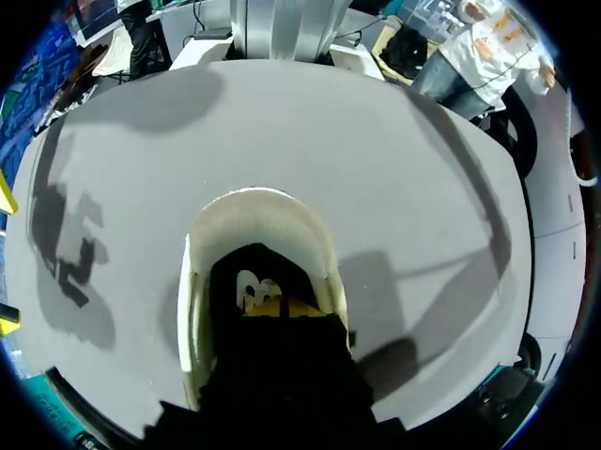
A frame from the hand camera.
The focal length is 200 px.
Say the depth of point (317, 158). [cm]
Answer:
19.0 centimeters
For this image, determine the depth of point (166, 370). [cm]
Answer:
12.3 centimeters
Range to point (397, 168) in cm?
Answer:
20.4 centimeters
Guess how far point (419, 141) is from the lens. [cm]
Answer:
22.3 centimeters
